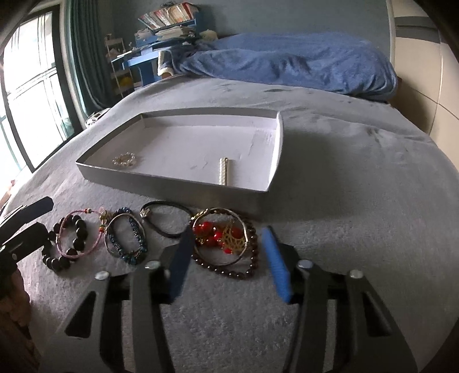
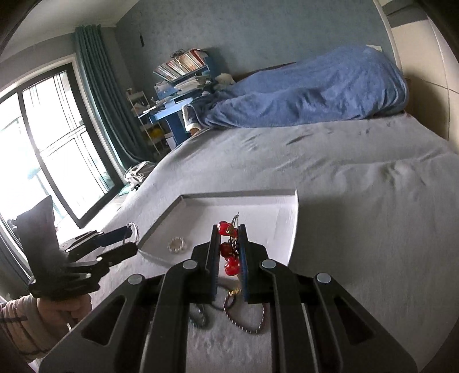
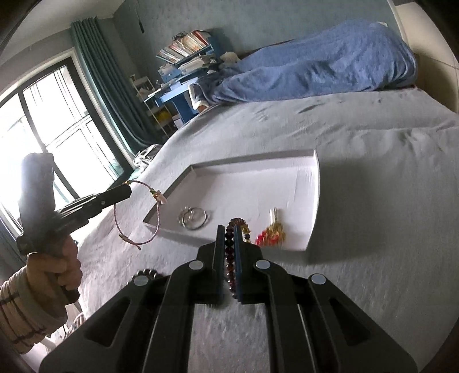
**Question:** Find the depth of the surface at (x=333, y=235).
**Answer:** That's 7 inches.

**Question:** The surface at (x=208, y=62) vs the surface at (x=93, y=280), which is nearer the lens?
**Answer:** The surface at (x=93, y=280) is nearer the lens.

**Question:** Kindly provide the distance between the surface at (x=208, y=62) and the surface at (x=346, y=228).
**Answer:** ~58 inches

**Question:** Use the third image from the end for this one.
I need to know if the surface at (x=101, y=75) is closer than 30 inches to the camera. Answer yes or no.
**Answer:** No

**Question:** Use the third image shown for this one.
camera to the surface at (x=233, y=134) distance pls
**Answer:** Roughly 23 inches.

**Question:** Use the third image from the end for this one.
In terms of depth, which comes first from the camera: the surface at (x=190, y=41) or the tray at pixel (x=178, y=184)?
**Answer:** The tray at pixel (x=178, y=184).

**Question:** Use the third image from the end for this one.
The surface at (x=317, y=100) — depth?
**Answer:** I'd estimate 18 inches.

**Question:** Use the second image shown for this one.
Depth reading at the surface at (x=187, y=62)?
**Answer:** Depth: 56 inches.

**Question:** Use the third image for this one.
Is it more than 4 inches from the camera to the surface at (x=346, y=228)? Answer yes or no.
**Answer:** Yes

